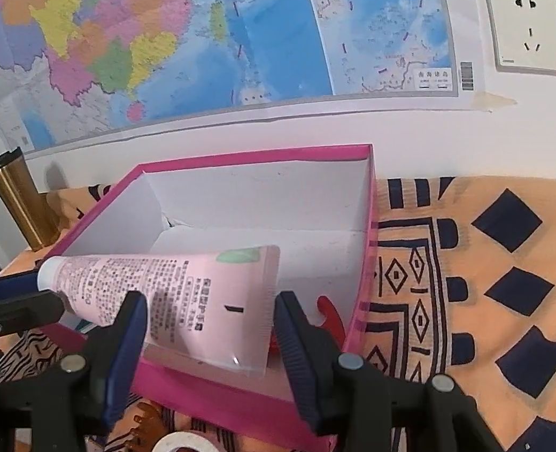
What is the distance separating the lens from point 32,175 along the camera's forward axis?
2.040 ft

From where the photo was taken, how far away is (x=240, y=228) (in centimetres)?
41.3

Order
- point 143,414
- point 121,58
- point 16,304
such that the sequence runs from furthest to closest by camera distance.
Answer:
point 121,58, point 143,414, point 16,304

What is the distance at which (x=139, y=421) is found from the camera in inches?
8.44

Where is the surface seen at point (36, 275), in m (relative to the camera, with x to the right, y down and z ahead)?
(-0.145, 0.032, 0.160)

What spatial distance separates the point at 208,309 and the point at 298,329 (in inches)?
1.67

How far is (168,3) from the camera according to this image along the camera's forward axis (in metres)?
0.300

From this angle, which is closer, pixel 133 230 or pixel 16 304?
pixel 16 304

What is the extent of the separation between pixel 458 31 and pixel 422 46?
42 millimetres

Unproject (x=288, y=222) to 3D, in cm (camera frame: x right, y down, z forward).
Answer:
(1.2, -0.4, 38.5)

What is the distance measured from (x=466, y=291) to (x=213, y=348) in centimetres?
25.8

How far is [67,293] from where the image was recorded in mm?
147

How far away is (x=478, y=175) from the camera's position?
0.307 meters

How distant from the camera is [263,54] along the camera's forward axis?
31.3 cm

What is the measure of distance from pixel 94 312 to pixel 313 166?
245mm

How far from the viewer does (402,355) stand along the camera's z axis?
0.238 meters

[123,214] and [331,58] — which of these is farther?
[123,214]

